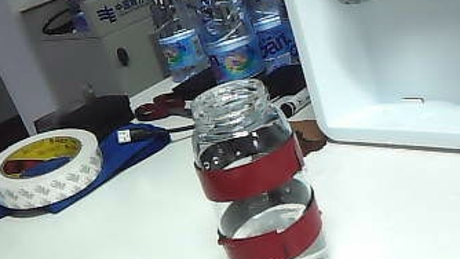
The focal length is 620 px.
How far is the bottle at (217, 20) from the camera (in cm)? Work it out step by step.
Physical size ≈ 5.6 cm
Endpoints: (201, 26), (245, 12)
Apparent size = √((245 − 201)² + (26 − 12)²) = 46 px
Depth = focal length × physical size / apparent size = 620 × 5.6 / 46 = 75.5 cm
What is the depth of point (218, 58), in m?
0.782
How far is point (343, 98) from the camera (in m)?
0.569
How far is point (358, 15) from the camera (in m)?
0.532
